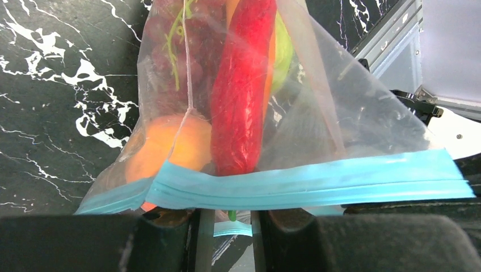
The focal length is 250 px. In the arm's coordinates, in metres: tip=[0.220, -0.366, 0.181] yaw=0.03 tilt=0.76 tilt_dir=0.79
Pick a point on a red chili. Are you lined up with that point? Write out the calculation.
Red chili: at (237, 89)
Spot straight below the gripper: (152, 111)
Gap right in the image ≈ 0.001 m
Gap up in the image ≈ 0.049 m
Image right, in the arm's axes = (cos(yaw), sin(yaw)) = (cos(0.03), sin(0.03)) = (1.000, 0.030)
Image up, in the arm's axes = (-sin(yaw), cos(yaw)) = (-0.030, 1.000)
Move = gap right * image right + gap up * image up = 0.001 * (1.000, 0.030) + 0.049 * (-0.030, 1.000) = (0.000, 0.049) m
New position = tip + move = (0.220, -0.366) + (0.000, 0.049) = (0.220, -0.317) m
Length of the move = sqrt(0.000^2 + 0.049^2) = 0.049 m
Lined up (within 0.02 m)? 0.049 >= 0.02, so no
